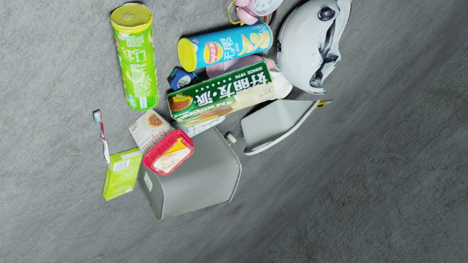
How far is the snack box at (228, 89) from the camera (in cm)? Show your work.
Opposite edges: (169, 111), (271, 78)
Physical size parallel to the image plane ~ 25.1 cm
Size in the image = sqrt((271 - 169)**2 + (111 - 78)**2) = 107 px
Focal length ~ 380 px
Depth = focal length * physical size / size in the image = 380 * 25.1 / 107 = 89.1 cm
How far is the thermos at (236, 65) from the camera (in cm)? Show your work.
Opposite edges: (205, 69), (274, 62)
Physical size parallel to the image plane ~ 17.1 cm
Size in the image = sqrt((274 - 205)**2 + (69 - 62)**2) = 69 px
Depth = focal length * physical size / size in the image = 380 * 17.1 / 69 = 94.2 cm
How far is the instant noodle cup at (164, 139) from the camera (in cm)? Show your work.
Opposite edges: (138, 118), (180, 165)
Physical size parallel to the image plane ~ 14.8 cm
Size in the image = sqrt((180 - 138)**2 + (165 - 118)**2) = 63 px
Depth = focal length * physical size / size in the image = 380 * 14.8 / 63 = 89.3 cm
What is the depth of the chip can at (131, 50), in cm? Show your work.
Opposite edges: (130, 2), (139, 110)
Physical size parallel to the image plane ~ 20.7 cm
Size in the image = sqrt((139 - 130)**2 + (110 - 2)**2) = 108 px
Depth = focal length * physical size / size in the image = 380 * 20.7 / 108 = 72.8 cm
